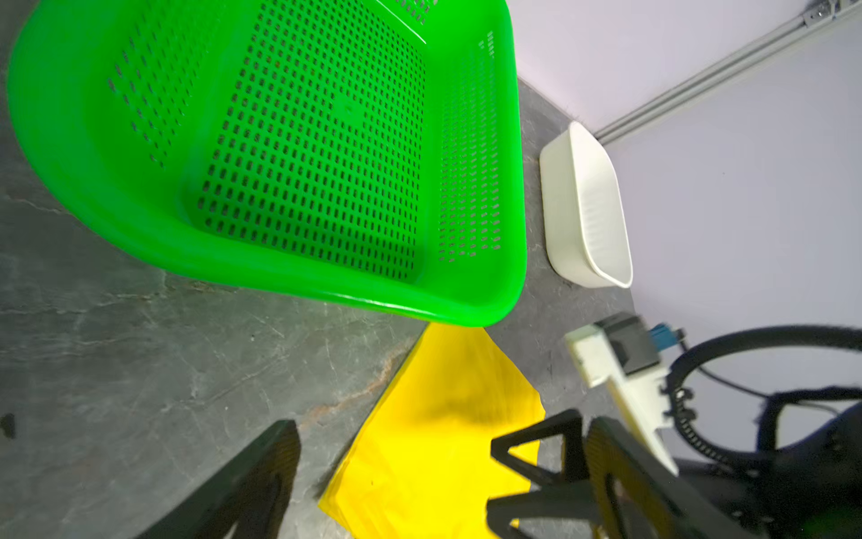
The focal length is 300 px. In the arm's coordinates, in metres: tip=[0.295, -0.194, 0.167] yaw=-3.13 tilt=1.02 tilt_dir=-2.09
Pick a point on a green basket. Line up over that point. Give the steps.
Green basket: at (285, 147)
Where the gripper would land: (290, 412)
Gap right in the image ~ -0.035 m
Gap up in the image ~ 0.176 m
Image right, in the arm's axes = (cos(yaw), sin(yaw)) = (cos(-3.13), sin(-3.13)) = (-1.000, -0.012)
Image up, in the arm's axes = (-sin(yaw), cos(yaw)) = (0.012, -1.000)
Move = gap right * image right + gap up * image up = -0.035 * (-1.000, -0.012) + 0.176 * (0.012, -1.000) = (0.037, -0.176) m
Target = tip + move = (0.295, -0.194) + (0.037, -0.176) = (0.332, -0.370) m
Length of the move = sqrt(0.037**2 + (-0.176)**2) = 0.180 m
Lined up already (within 0.02 m)? 0.180 >= 0.02, so no
